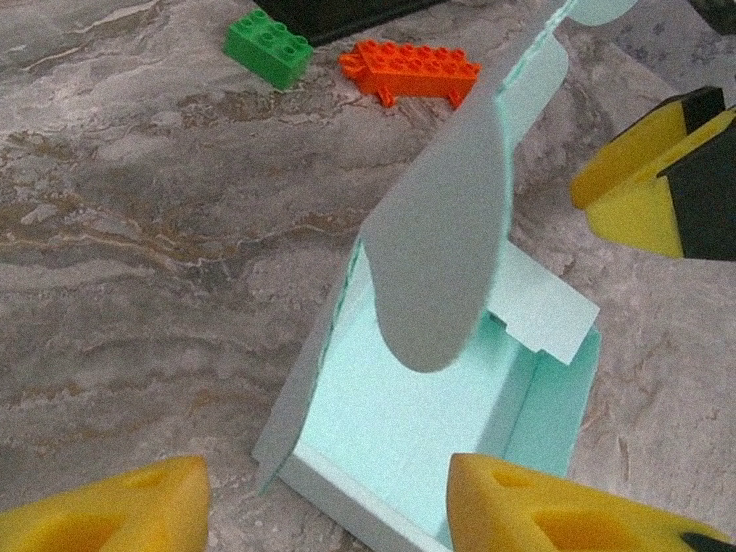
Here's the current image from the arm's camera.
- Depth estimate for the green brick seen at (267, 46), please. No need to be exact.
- It's 13 inches away.
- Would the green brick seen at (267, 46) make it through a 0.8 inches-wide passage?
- No
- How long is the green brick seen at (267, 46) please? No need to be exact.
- Looks like 2 inches.
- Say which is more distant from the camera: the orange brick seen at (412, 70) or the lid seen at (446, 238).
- It would be the orange brick.
